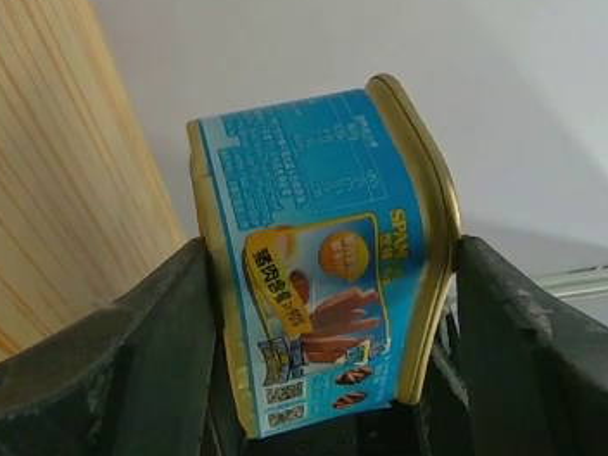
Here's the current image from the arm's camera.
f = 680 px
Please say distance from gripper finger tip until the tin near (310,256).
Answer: 1.7cm
